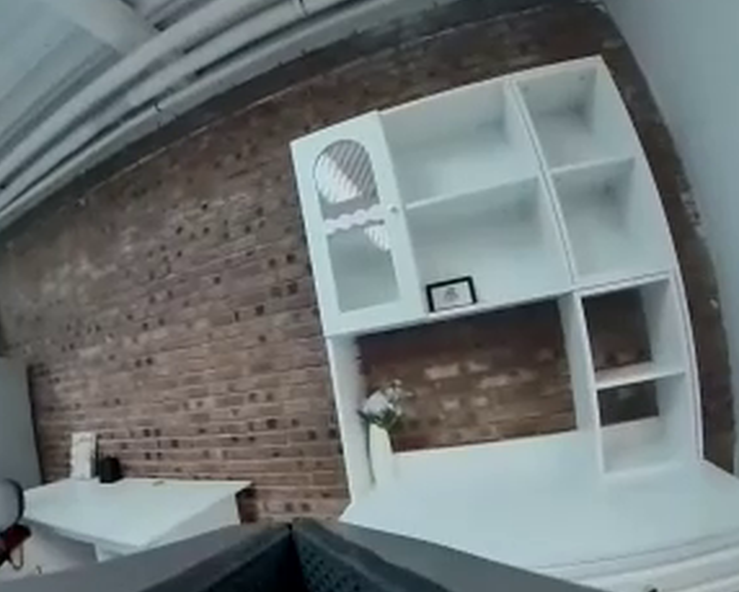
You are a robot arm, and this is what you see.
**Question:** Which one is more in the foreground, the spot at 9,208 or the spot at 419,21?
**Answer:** the spot at 419,21

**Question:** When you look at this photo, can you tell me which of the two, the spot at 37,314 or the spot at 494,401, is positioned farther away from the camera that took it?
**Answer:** the spot at 37,314

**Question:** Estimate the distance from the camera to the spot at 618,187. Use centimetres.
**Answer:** 114 cm

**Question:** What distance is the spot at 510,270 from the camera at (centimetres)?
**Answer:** 128 cm

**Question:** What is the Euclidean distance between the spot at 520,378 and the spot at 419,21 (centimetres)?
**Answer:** 150 cm

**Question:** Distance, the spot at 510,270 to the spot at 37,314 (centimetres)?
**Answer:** 262 cm

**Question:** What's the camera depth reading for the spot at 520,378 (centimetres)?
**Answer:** 130 cm

